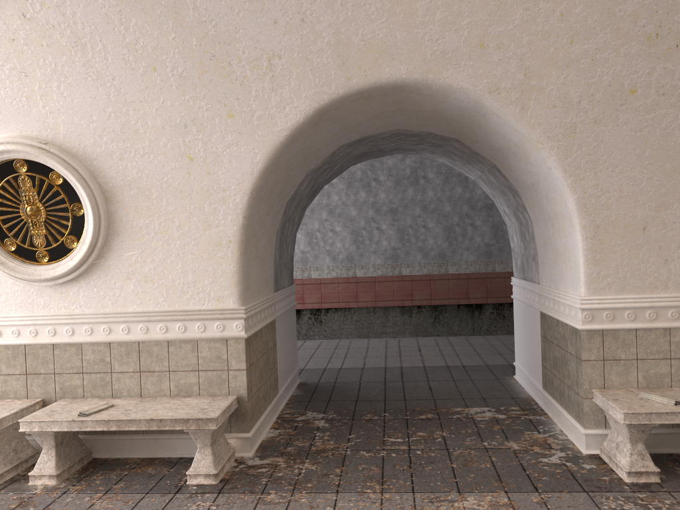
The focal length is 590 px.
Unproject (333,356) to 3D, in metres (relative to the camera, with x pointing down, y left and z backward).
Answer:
(1.55, 0.11, -8.94)

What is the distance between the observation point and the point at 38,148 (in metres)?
4.51

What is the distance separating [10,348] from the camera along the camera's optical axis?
5.01 m

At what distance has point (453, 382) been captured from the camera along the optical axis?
7041 mm

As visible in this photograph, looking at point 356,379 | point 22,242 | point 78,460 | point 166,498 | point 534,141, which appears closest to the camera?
point 166,498

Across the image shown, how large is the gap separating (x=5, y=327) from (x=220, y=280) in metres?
1.92

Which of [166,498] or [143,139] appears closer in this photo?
[166,498]

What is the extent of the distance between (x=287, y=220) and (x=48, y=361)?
8.93 feet

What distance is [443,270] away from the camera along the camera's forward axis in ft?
41.9

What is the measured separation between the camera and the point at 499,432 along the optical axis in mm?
5187

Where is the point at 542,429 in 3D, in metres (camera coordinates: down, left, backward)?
(1.55, -1.79, -5.21)

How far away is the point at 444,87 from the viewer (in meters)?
4.23

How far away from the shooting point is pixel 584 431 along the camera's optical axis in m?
4.60

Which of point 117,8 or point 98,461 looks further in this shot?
point 98,461

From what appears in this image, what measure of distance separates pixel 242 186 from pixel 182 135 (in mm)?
594

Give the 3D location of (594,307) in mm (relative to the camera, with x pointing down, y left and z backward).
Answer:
(404, -1971, -4569)

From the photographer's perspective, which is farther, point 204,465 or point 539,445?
point 539,445

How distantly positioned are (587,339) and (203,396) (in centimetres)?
311

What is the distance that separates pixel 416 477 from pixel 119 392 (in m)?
2.54

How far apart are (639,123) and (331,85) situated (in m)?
2.24

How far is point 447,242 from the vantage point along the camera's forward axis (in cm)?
1270

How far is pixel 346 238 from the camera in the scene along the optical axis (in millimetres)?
12853

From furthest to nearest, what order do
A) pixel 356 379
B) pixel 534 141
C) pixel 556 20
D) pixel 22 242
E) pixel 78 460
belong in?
1. pixel 356 379
2. pixel 22 242
3. pixel 78 460
4. pixel 534 141
5. pixel 556 20
